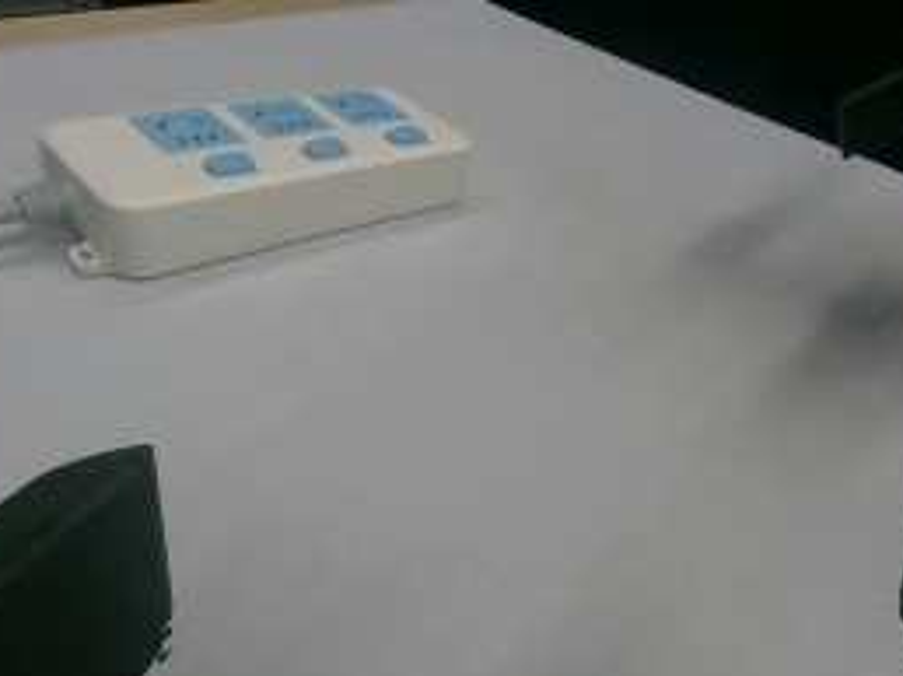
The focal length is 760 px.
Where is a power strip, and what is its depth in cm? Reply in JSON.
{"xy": [215, 183], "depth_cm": 26.7}
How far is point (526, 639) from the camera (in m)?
0.191
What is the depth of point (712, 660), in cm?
19.8
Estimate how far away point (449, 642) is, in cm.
18.6
